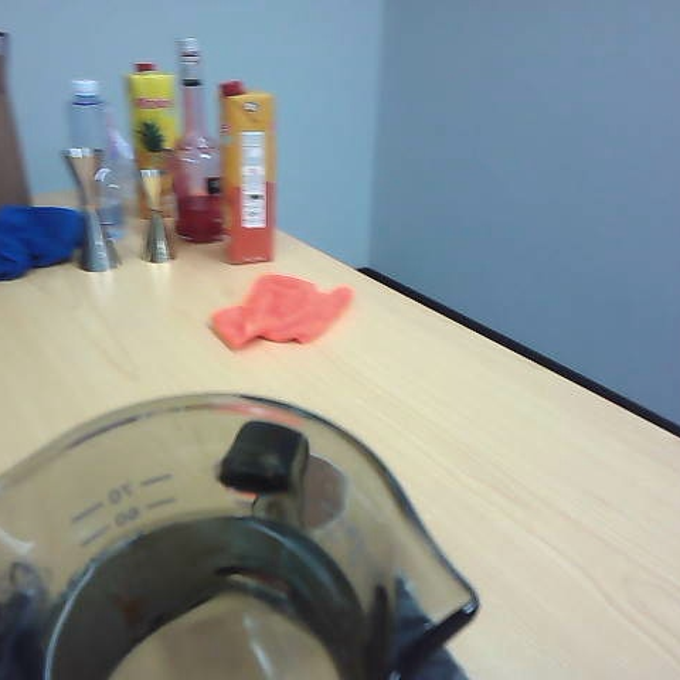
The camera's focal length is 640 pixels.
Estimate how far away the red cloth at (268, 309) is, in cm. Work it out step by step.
True span ~ 17.0 cm
Edges: (213, 315), (349, 302)
Apparent span = sqrt((349 - 213)**2 + (315 - 302)**2) = 137 px
Depth = focal length * true span / apparent span = 640 * 17.0 / 137 = 79.4 cm
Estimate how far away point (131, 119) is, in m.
1.063
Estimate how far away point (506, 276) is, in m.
2.029
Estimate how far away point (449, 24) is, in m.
2.010
